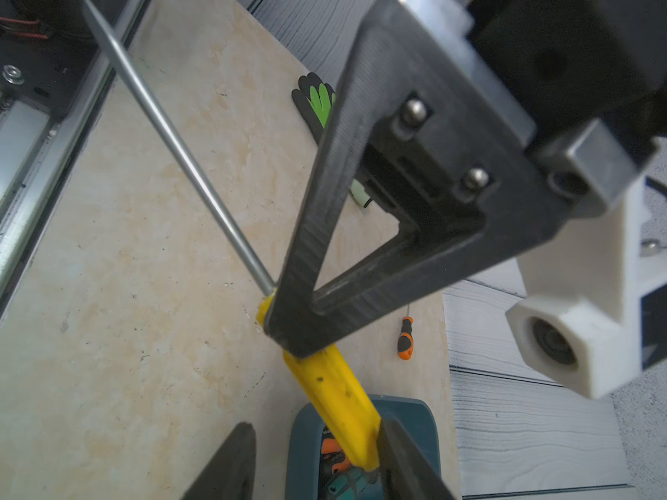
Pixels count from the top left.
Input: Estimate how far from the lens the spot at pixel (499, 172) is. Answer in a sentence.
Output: Looking through the camera, the spot at pixel (499, 172) is about 66 millimetres away.
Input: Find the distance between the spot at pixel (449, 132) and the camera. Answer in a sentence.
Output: Relative to the camera, the spot at pixel (449, 132) sits at a depth of 65 millimetres.
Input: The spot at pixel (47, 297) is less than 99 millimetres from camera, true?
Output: no
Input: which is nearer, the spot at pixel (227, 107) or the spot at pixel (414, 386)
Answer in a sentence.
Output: Weighing the spot at pixel (227, 107) against the spot at pixel (414, 386) for camera distance, the nearer is the spot at pixel (227, 107).
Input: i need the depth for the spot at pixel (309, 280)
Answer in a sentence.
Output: Seen from the camera, the spot at pixel (309, 280) lies at a depth of 73 millimetres.
